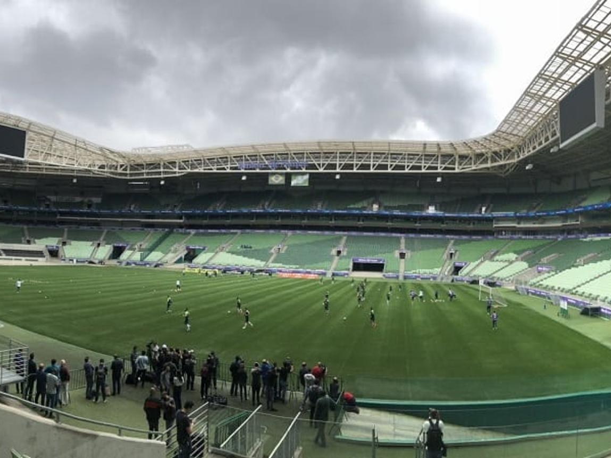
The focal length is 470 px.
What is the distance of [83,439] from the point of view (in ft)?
24.1

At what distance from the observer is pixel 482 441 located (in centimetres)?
969

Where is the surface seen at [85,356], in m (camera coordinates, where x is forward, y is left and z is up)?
(16.66, 7.68, -4.46)

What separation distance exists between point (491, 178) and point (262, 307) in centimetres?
5087

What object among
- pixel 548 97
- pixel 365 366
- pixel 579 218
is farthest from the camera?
pixel 579 218

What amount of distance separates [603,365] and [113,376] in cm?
1711

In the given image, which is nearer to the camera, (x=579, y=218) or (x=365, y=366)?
(x=365, y=366)

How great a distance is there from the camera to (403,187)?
250ft

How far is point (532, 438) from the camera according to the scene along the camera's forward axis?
952 cm

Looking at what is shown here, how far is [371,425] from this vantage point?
10.3m

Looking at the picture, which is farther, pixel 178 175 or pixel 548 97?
pixel 178 175

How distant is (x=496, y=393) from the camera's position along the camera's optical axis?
13946 millimetres

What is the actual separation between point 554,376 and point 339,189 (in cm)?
6459

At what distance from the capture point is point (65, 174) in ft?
228

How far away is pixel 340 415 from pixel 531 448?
13.4ft

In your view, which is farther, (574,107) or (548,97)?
(548,97)

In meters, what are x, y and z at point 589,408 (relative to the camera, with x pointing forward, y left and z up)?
(10.36, -6.26, -3.96)

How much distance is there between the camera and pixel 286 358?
14601 millimetres

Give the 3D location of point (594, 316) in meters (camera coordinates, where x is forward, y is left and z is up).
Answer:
(29.46, -18.13, -5.48)

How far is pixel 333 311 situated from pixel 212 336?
9758 mm

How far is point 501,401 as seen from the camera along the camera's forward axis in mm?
12957

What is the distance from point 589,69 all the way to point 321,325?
24297 mm

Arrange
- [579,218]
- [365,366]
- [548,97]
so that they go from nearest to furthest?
[365,366], [548,97], [579,218]
